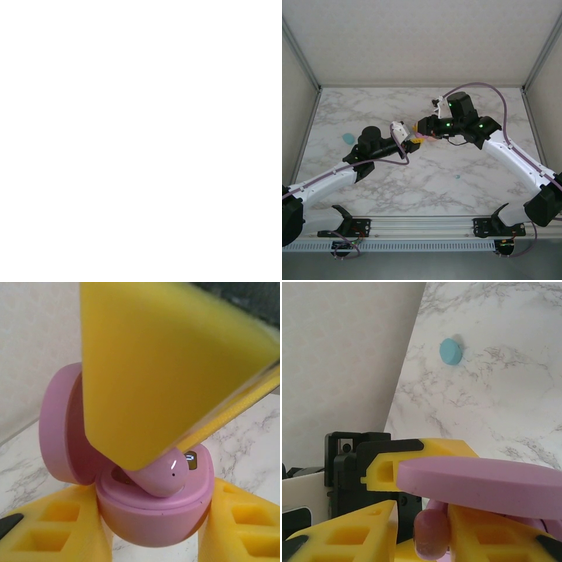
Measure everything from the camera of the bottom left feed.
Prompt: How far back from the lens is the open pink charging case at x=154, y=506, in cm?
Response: Close to 5.9 cm.

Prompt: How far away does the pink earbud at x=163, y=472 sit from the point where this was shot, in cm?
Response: It's roughly 5.7 cm from the lens.

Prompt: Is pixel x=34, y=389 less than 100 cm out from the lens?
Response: Yes.

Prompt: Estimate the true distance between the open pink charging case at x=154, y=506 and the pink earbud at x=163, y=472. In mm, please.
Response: I'd say 10 mm.

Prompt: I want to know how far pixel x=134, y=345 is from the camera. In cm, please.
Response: It's 3.4 cm away.

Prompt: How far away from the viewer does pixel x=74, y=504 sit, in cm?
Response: I'd estimate 6.8 cm.

